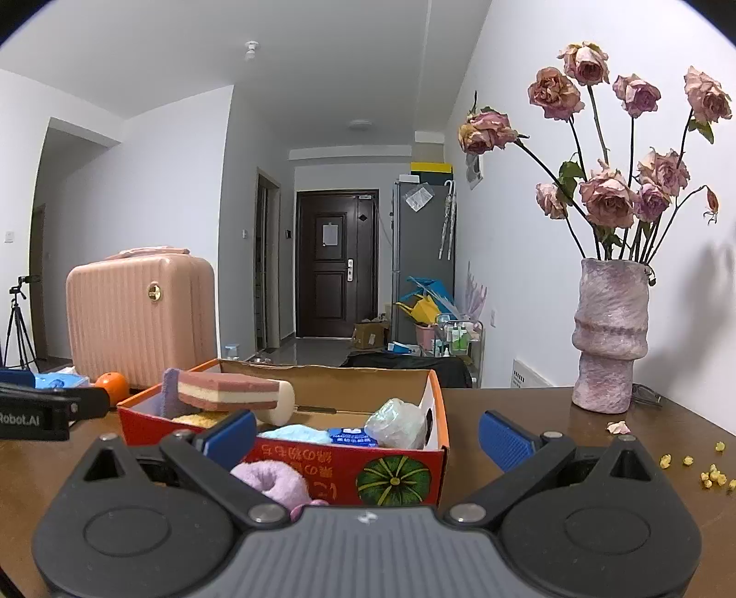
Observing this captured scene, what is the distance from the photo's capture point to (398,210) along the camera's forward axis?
9.435 feet

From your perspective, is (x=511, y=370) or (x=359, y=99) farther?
(x=359, y=99)

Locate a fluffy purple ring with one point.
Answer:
(272, 478)

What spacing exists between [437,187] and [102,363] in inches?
114.19

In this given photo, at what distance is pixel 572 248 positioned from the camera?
92.1 centimetres

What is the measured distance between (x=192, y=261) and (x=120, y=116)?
3.527 m

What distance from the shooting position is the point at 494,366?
5.687 ft

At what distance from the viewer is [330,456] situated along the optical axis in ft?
0.815

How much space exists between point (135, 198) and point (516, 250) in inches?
125.10

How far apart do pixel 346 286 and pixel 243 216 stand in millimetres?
2022

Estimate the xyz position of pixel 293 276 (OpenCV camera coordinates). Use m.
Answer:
(-1.056, -0.773, 4.675)

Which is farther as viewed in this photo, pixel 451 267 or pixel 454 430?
pixel 451 267

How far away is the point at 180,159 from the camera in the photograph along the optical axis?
7.925ft

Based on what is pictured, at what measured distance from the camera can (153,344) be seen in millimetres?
472

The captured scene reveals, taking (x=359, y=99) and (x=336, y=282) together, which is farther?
(x=336, y=282)

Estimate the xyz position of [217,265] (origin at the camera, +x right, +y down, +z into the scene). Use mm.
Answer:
(-1246, -548, 2583)

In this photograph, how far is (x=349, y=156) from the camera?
13.682ft

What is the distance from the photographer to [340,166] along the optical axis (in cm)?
439.5
